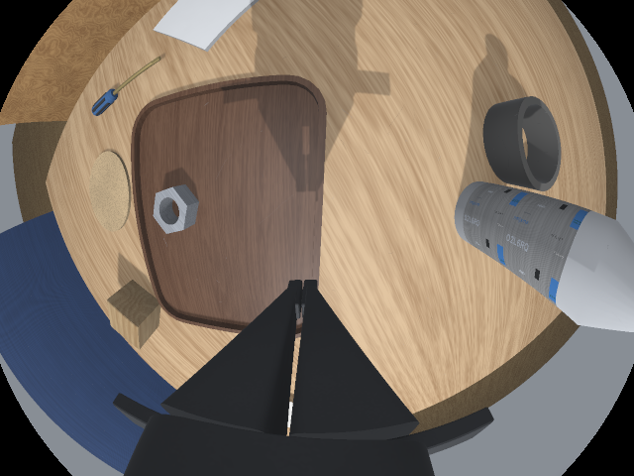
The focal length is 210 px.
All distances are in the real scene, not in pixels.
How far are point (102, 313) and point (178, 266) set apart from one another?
1.456 feet

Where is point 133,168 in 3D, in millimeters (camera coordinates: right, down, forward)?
(-187, -71, 150)

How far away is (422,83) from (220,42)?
189 millimetres

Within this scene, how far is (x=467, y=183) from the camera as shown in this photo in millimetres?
164

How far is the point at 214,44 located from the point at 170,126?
0.091 metres

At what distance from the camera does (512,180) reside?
140 mm

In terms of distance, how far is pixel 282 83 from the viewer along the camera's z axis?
0.137m

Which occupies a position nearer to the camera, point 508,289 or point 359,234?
point 359,234

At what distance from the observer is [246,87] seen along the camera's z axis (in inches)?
5.46

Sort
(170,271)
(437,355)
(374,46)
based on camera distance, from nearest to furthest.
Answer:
(374,46) → (170,271) → (437,355)

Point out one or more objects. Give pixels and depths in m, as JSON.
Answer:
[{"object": "nut", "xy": [167, 212], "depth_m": 0.165}, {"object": "coaster", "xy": [110, 190], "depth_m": 0.164}, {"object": "block", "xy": [134, 313], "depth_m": 0.173}, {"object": "bottle", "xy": [534, 251], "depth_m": 0.079}, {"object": "tray", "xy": [237, 192], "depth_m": 0.169}]

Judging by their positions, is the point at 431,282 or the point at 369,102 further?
the point at 431,282

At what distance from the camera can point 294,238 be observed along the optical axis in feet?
0.594

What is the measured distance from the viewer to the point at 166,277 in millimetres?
199

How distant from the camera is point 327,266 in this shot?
193mm

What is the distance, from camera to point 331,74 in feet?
0.452

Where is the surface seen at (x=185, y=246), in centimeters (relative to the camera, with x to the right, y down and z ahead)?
(-13.2, 0.8, 18.6)

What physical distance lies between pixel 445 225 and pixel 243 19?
11.05 inches
